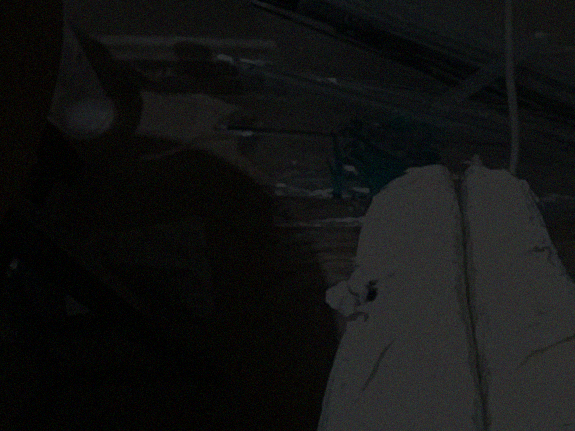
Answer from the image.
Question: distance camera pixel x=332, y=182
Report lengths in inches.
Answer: 31.5

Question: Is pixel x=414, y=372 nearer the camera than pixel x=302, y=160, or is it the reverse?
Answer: pixel x=414, y=372

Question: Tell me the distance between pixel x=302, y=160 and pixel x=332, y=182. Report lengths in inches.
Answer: 2.3

